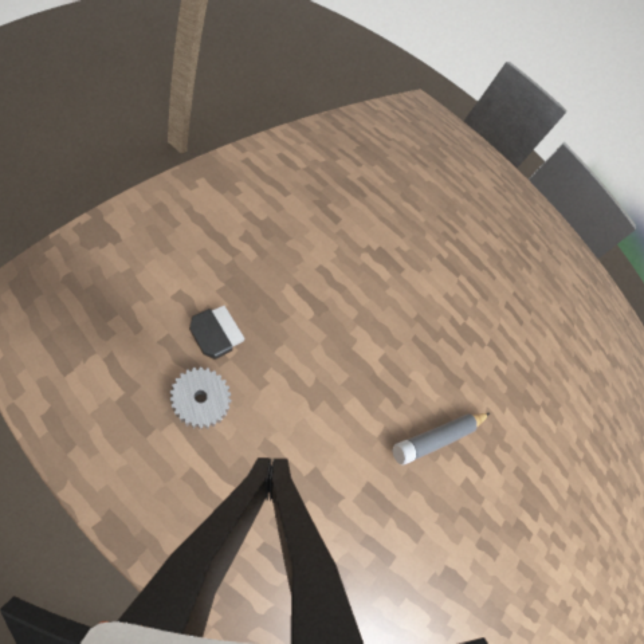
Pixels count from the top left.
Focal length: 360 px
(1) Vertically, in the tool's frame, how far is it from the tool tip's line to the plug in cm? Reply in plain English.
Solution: According to the wrist camera, the plug sits relative to the claw's center line at 6.1 centimetres up.
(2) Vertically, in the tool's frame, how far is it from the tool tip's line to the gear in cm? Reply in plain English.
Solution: According to the wrist camera, the gear sits relative to the claw's center line at 2.2 centimetres up.
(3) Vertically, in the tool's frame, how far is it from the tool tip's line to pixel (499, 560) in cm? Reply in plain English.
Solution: According to the wrist camera, pixel (499, 560) sits relative to the claw's center line at 16.0 centimetres down.
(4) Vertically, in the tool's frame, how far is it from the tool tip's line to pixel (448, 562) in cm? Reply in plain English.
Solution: According to the wrist camera, pixel (448, 562) sits relative to the claw's center line at 14.0 centimetres down.
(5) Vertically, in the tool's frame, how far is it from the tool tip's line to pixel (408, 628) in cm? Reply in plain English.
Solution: According to the wrist camera, pixel (408, 628) sits relative to the claw's center line at 18.3 centimetres down.
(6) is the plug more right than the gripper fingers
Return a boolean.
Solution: False
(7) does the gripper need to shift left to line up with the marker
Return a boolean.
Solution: False
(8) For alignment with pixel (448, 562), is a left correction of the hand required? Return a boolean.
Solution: False
